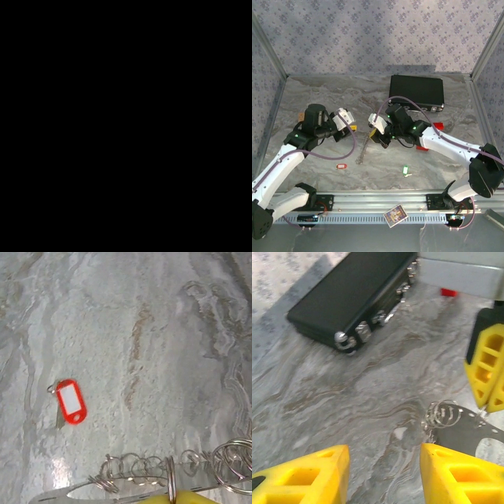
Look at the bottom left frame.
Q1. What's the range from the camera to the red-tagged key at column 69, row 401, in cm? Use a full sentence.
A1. From the viewpoint of this photo, the red-tagged key at column 69, row 401 is 29.7 cm away.

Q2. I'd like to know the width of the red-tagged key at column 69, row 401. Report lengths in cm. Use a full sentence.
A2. The width of the red-tagged key at column 69, row 401 is 2.4 cm.

